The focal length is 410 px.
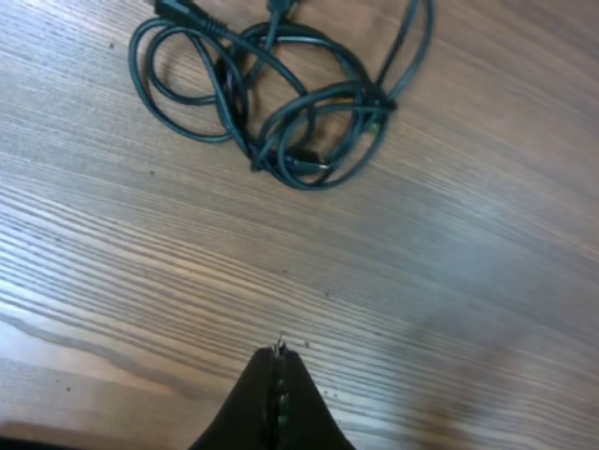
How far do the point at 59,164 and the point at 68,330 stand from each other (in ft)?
0.468

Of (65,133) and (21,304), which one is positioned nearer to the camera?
(65,133)

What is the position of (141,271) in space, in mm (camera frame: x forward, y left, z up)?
(331, 132, -39)

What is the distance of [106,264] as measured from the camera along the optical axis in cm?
32.4

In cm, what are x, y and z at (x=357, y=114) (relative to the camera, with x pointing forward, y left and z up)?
(31.3, -4.4, 8.5)

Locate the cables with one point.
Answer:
[281, 86]

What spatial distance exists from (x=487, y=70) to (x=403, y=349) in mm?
266

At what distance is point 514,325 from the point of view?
429 mm

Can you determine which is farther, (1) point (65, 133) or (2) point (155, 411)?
(2) point (155, 411)

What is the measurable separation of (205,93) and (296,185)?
9.7 centimetres

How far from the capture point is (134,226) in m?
0.318

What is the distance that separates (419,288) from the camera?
39.0 centimetres

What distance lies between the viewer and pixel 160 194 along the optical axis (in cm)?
31.5

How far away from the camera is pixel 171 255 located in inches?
13.07

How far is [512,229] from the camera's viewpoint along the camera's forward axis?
15.38 inches

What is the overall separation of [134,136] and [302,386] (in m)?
0.274

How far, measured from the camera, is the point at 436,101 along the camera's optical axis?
0.337 metres

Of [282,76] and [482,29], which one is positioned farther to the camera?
[482,29]
